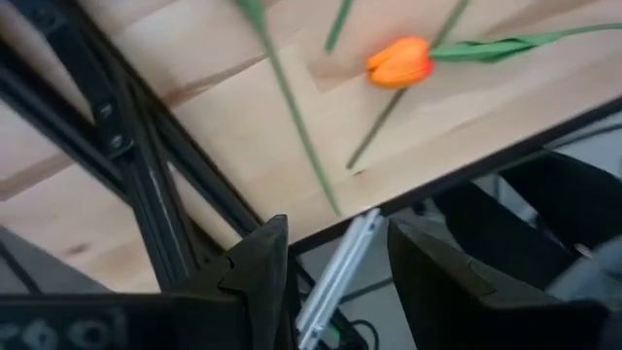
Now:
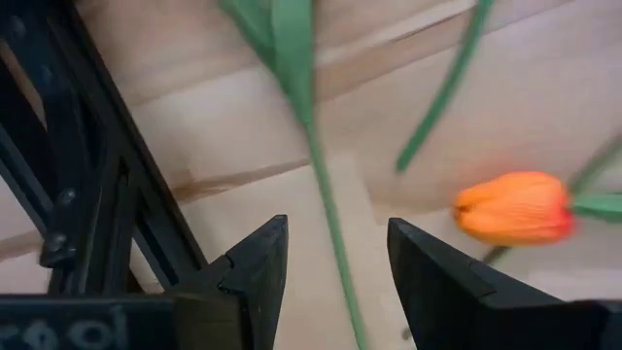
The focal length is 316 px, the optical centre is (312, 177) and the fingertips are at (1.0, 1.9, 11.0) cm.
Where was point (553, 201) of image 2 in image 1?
[422, 54]
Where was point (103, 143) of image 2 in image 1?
[110, 66]
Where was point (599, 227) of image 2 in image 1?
[451, 66]
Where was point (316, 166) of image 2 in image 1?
[271, 57]
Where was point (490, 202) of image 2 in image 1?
[387, 61]
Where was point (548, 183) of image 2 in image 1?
[419, 43]
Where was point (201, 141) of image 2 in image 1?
[179, 53]
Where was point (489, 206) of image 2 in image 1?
[386, 64]
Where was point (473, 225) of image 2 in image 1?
[379, 78]
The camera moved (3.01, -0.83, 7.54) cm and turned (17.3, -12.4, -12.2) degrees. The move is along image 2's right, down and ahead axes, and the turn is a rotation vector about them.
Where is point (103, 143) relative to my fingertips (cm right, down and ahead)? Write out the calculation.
In image 1: (110, 66)
Lens distortion: small
Corrected for the turn = (110, 66) rotated by (-17.3, 12.4, 12.2) degrees = (219, 144)
Parallax in x = 219 - 103 = 116 px
Pixels from centre = 219 - 312 = -93 px
Depth = (focal length · move right - pixels from centre · move ahead) / parallax = (316 · 3.01 - (-93) · 7.54) / 116 = (951.16 - (-701.22)) / 116 = 1652.38 / 116 = 14.2 cm
Right of the camera = (x - centre x) · depth / focal length = (103 - 312) · 14.2 / 316 = -9.4 cm
Down from the camera = (y - centre y) · depth / focal length = (143 - 177) · 14.2 / 316 = -1.5 cm
Offset = (right, down, depth) - fingertips = (-9.4, -1.5, 14.2) - (1.0, 1.9, 11.0) = (-10.4, -3.4, 3.2) cm
Between the fingers? no
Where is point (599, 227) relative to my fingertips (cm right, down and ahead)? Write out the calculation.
In image 1: (451, 66)
Lens distortion: small
Corrected for the turn = (451, 66) rotated by (-17.3, 12.4, 12.2) degrees = (546, 199)
Parallax in x = 546 - 599 = -53 px
Pixels from centre = 546 - 312 = 234 px
Depth = (focal length · move right - pixels from centre · move ahead) / parallax = (316 · 3.01 - 234 · 7.54) / (-53) = (951.16 - 1764.36) / (-53) = -813.2 / (-53) = 15.3 cm
Right of the camera = (x - centre x) · depth / focal length = (599 - 312) · 15.3 / 316 = 13.9 cm
Down from the camera = (y - centre y) · depth / focal length = (227 - 177) · 15.3 / 316 = 2.4 cm
Offset = (right, down, depth) - fingertips = (13.9, 2.4, 15.3) - (1.0, 1.9, 11.0) = (12.9, 0.5, 4.3) cm
Between the fingers? no
